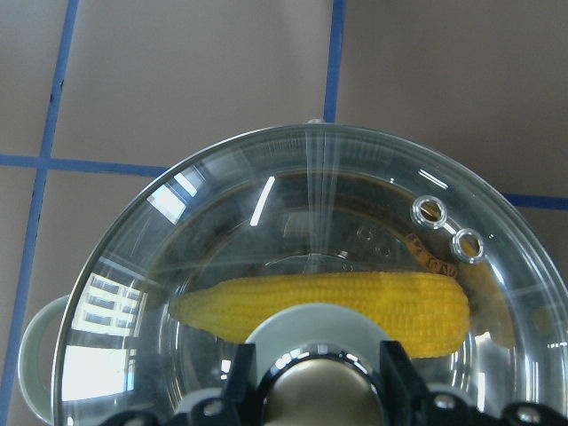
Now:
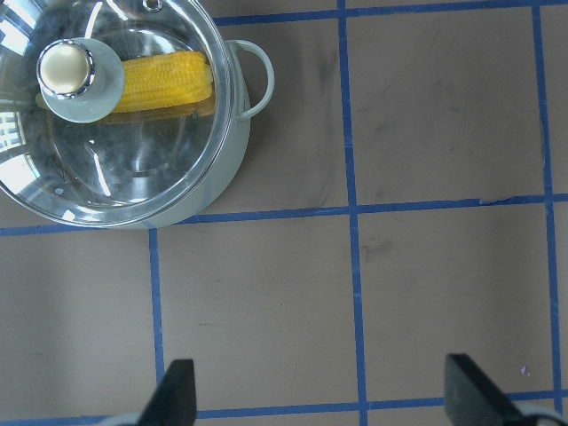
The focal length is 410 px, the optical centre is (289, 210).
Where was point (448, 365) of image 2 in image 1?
on the gripper
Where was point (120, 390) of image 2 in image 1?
out of view
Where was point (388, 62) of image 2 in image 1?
out of view
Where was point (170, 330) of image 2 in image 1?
out of view
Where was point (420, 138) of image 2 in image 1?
out of view
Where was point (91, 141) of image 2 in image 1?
hidden
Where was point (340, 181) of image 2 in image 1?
out of view
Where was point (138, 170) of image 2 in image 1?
out of view
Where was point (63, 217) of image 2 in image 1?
out of view
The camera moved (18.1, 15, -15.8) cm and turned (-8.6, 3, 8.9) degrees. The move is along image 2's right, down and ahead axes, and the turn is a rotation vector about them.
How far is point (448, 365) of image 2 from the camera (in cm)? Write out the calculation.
In image 1: it moves with the camera, so can't triangulate
Depth ≈ 14.3 cm
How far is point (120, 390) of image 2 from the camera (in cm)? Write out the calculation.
In image 1: out of view, so can't triangulate
Depth ≈ 49.8 cm
